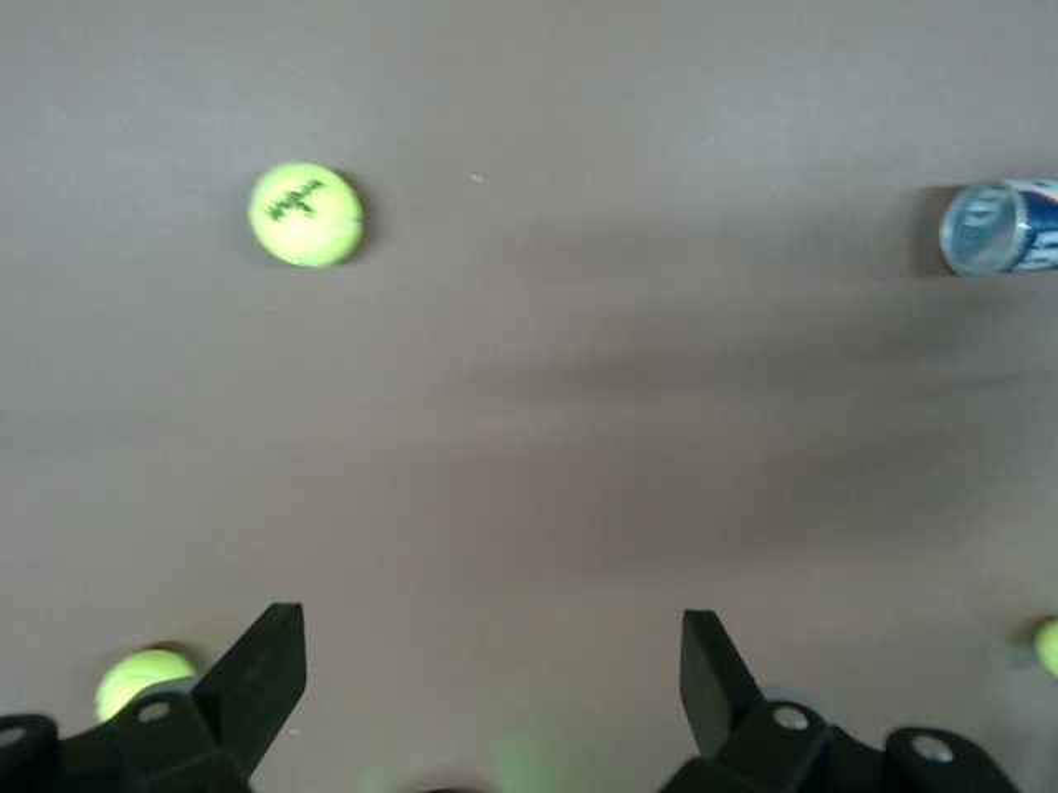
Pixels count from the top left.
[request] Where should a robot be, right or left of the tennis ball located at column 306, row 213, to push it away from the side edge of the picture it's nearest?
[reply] Left
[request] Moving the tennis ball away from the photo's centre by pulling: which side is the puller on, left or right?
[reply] Left
